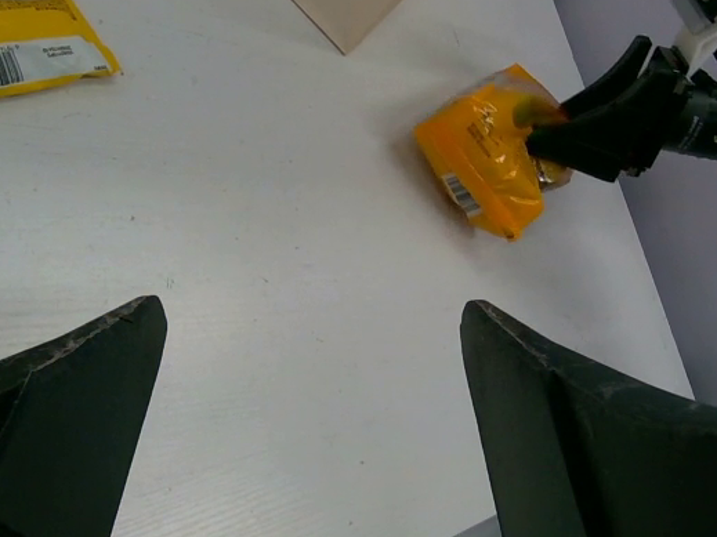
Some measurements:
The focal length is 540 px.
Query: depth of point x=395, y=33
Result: 537 mm
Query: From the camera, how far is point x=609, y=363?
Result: 607 mm
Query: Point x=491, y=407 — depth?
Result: 125 mm
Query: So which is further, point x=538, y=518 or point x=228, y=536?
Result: Point x=228, y=536
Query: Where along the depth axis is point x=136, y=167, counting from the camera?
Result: 329 mm
